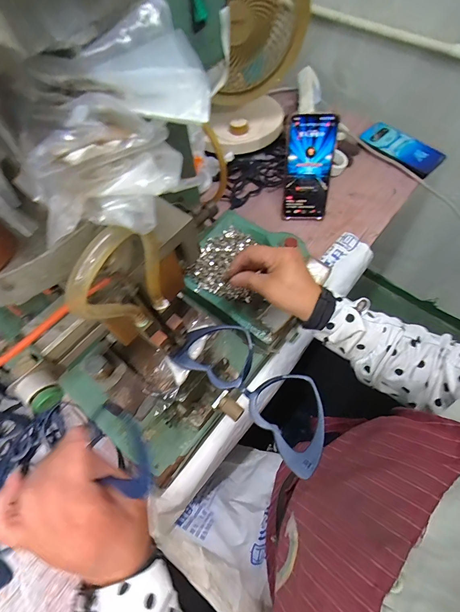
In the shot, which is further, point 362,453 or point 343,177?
point 343,177

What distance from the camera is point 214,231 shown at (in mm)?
499

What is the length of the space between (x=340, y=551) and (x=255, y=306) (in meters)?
0.283

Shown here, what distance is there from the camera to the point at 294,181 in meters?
0.547

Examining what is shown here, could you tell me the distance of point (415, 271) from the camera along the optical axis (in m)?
1.220

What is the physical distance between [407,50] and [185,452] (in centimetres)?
96.9

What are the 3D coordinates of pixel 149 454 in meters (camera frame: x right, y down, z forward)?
(-0.095, 0.175, 0.374)

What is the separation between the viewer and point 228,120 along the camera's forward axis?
24.39 inches

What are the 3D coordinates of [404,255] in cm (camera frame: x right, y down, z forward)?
(66.2, -19.0, 120.4)

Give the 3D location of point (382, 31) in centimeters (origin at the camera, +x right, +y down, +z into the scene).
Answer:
(35.3, -63.7, 73.7)

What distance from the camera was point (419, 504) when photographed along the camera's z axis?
0.223 m

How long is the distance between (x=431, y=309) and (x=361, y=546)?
1298 mm

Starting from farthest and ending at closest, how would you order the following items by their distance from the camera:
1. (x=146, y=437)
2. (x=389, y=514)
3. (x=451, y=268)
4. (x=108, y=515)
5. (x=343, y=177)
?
(x=451, y=268), (x=343, y=177), (x=146, y=437), (x=389, y=514), (x=108, y=515)

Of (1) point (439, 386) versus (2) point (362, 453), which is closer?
(2) point (362, 453)

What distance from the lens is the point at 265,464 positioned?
0.633 metres

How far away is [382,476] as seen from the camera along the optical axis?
0.252m

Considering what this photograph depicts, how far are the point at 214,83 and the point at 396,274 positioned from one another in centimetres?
121.4

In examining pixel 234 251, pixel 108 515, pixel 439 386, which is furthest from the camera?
pixel 234 251

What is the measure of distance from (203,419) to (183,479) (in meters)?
0.096

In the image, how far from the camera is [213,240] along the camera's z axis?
48.9 cm

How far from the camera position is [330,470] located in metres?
0.319

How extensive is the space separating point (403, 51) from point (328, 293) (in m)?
0.766

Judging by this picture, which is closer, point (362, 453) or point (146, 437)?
point (362, 453)
